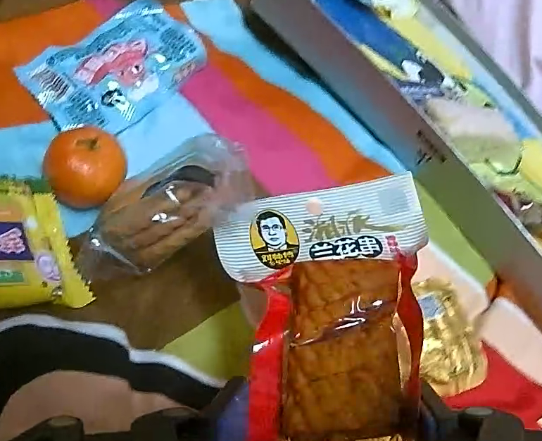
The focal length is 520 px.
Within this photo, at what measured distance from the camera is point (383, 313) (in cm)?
15.0

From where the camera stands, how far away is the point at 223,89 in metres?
0.286

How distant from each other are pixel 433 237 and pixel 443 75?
0.776 feet

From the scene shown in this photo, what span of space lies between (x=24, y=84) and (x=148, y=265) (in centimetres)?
12.1

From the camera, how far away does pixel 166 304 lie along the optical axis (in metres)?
0.209

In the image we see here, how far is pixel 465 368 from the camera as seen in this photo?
24.1 cm

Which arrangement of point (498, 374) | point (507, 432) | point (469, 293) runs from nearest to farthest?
point (507, 432) → point (498, 374) → point (469, 293)

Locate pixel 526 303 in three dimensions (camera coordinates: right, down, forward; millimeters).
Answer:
(157, 49, 292)

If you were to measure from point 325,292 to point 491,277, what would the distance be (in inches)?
7.21

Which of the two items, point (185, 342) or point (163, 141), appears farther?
point (163, 141)

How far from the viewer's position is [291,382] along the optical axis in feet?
0.451

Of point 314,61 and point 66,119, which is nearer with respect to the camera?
point 66,119

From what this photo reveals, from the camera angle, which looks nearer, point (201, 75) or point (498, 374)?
point (498, 374)

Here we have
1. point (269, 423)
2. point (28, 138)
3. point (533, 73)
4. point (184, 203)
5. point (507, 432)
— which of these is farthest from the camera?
point (533, 73)

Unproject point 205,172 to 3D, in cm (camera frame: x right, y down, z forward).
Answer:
(-2.3, -1.7, 18.6)

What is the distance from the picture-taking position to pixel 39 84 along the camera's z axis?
0.235 m

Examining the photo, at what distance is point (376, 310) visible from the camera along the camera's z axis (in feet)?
0.496

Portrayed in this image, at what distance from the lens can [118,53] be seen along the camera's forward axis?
252 millimetres

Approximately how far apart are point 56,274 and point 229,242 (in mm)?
62

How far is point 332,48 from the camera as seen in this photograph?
321 mm

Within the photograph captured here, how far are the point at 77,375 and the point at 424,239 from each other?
12.5 centimetres

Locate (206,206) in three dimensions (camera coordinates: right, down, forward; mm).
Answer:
(-23, -5, 185)

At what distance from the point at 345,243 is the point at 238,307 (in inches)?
3.01
